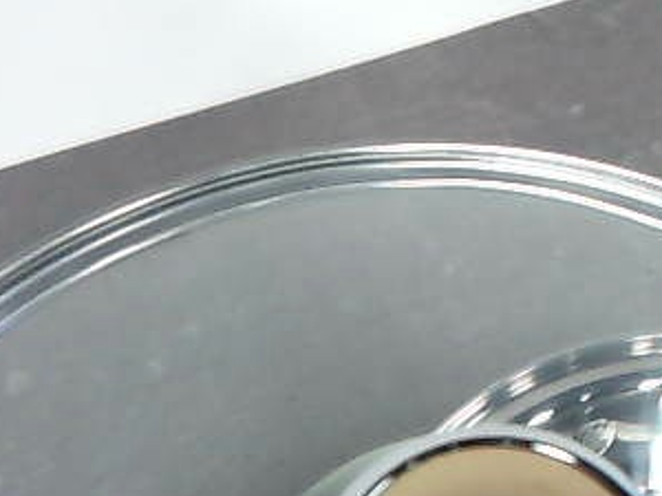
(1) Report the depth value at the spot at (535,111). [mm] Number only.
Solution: 724
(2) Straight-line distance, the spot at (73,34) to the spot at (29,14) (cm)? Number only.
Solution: 2.8
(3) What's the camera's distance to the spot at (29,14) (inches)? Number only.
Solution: 27.2
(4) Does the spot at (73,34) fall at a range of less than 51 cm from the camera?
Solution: No
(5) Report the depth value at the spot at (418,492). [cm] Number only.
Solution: 10.8
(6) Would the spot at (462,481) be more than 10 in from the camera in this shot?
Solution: No
